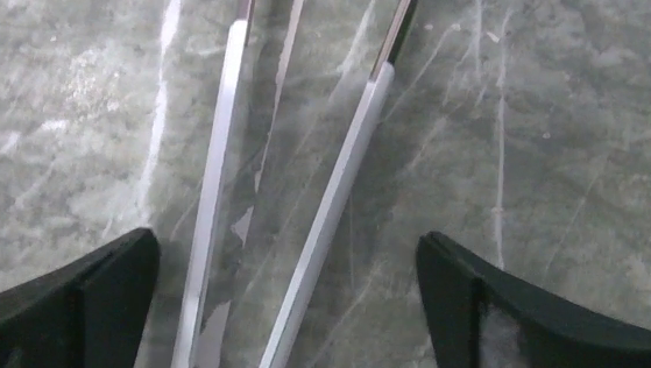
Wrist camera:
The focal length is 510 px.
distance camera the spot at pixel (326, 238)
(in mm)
It's 155mm away.

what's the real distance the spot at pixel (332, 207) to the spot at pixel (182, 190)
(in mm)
~47mm

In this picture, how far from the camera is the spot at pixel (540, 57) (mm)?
The camera is 165mm from the spot at pixel (540, 57).

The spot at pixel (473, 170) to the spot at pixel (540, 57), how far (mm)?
44mm or so.

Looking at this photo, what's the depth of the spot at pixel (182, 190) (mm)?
Close to 155mm.

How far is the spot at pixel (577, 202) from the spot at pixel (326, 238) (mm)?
Around 79mm, point to point.

